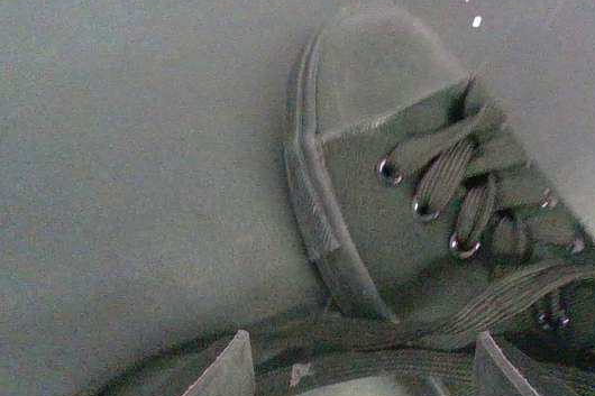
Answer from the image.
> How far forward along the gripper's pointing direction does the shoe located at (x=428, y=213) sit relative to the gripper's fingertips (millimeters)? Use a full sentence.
In the gripper's forward direction, the gap from the tips to the shoe located at (x=428, y=213) measures 54 millimeters.
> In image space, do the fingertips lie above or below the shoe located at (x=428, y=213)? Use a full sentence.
The fingertips appear below the shoe located at (x=428, y=213) in the picture.
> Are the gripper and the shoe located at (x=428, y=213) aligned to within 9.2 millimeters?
no
